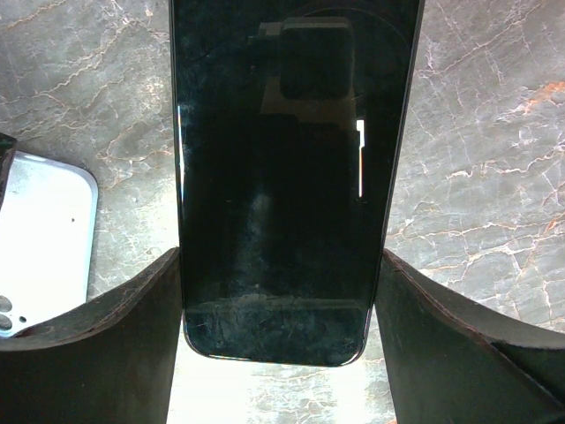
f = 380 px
Comparing the spot at [100, 289] with the spot at [132, 295], the nearer to the camera is the spot at [132, 295].
The spot at [382, 179] is at a depth of 0.124 metres.
Given the spot at [61, 258] and the spot at [269, 64], the farther one from the lens is the spot at [61, 258].
Measured from the camera, the spot at [356, 220] is 0.128 metres away.
The spot at [229, 391] appears at a camera distance of 0.309 metres.
The direct distance between the spot at [61, 258] and the spot at [269, 64] works out to 0.224 metres.
